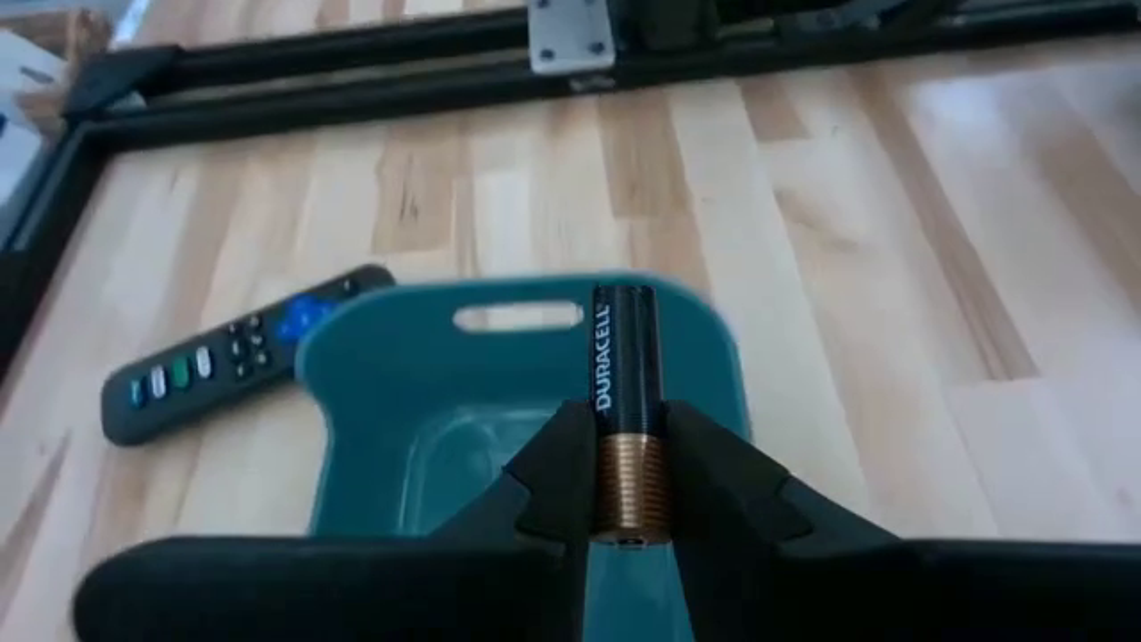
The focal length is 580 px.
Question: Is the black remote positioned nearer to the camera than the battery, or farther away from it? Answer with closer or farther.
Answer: Farther.

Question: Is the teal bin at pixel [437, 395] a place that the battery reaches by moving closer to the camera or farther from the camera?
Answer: Farther.

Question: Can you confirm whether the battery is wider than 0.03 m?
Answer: Nope.

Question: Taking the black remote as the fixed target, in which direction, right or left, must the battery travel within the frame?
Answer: Left.

